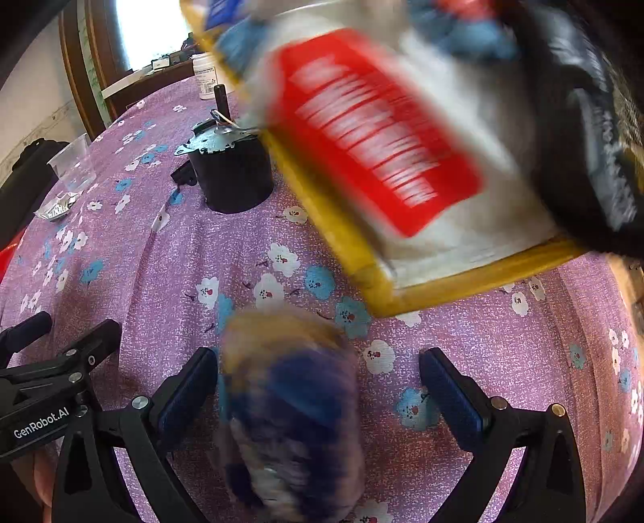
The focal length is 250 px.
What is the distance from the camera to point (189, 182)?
0.188 metres

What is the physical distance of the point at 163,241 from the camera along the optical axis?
154 mm

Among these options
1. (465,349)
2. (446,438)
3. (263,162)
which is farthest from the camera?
(263,162)

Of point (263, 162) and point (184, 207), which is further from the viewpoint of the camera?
point (184, 207)

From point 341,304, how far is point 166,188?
7.52 inches

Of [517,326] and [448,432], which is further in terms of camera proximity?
[517,326]

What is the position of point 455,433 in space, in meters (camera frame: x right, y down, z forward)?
(0.052, 0.059, 0.069)

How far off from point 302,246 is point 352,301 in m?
0.047

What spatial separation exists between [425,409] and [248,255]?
0.130 meters

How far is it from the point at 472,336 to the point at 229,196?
0.578 feet

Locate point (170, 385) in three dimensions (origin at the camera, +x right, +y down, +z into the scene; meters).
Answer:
(-0.054, 0.039, 0.072)

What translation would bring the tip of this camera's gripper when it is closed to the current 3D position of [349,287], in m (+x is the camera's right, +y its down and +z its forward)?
(0.017, -0.032, 0.006)

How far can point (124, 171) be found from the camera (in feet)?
0.705

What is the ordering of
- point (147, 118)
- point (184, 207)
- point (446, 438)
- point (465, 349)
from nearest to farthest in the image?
point (446, 438), point (465, 349), point (184, 207), point (147, 118)

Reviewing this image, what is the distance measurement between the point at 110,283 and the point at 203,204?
0.317 feet

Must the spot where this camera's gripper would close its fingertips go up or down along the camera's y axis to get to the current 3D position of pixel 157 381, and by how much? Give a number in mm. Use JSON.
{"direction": "down", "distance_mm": 19}

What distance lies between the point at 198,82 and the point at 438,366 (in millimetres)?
585

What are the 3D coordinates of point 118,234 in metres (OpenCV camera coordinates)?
(-0.174, -0.038, 0.162)

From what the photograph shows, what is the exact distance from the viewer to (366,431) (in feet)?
0.312

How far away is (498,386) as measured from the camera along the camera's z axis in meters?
0.100

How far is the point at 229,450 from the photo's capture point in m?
0.086

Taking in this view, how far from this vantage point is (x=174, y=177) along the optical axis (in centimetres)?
18.5

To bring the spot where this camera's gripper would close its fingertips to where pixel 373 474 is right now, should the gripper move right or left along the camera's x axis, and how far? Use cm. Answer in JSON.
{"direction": "right", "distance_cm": 2.4}

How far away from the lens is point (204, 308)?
0.128 m

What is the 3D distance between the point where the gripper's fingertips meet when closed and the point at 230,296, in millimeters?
57

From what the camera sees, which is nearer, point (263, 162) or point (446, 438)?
point (446, 438)

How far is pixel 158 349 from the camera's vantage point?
11.3cm
